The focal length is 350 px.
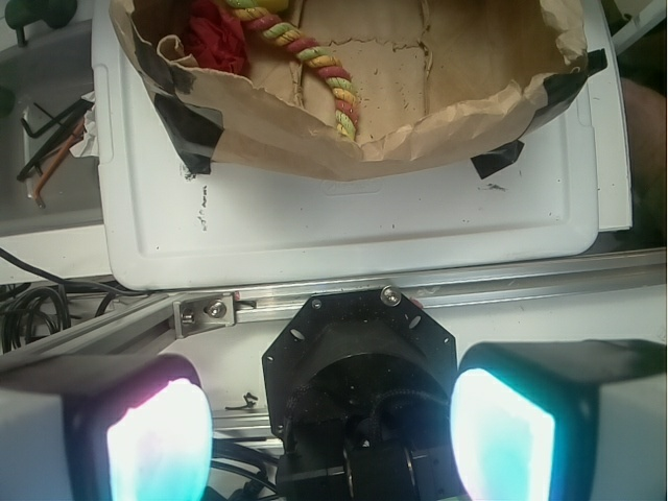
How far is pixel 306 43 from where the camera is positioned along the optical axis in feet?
0.831

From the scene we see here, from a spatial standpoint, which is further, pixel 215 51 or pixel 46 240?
pixel 46 240

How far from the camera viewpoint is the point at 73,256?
371 mm

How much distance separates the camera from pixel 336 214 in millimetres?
289

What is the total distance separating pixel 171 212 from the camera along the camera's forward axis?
0.981 ft

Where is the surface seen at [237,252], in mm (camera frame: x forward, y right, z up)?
(297, -69, 3)

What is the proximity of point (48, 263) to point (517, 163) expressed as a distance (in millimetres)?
489

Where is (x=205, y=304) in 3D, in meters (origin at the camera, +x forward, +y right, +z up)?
(0.298, -0.097, -0.042)

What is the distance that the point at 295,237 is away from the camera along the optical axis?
0.959 feet

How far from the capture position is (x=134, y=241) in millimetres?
301

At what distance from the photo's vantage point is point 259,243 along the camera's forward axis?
0.968 ft

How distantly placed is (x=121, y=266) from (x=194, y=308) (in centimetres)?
8.0

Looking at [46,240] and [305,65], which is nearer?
[305,65]

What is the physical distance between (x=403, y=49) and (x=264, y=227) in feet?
0.590

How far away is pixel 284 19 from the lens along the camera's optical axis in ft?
0.854

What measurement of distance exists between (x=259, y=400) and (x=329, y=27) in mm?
331

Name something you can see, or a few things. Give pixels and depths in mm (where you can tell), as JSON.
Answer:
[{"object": "aluminium rail", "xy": [418, 296]}, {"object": "rope", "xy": [313, 57]}, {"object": "white tray", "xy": [344, 224], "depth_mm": 289}]
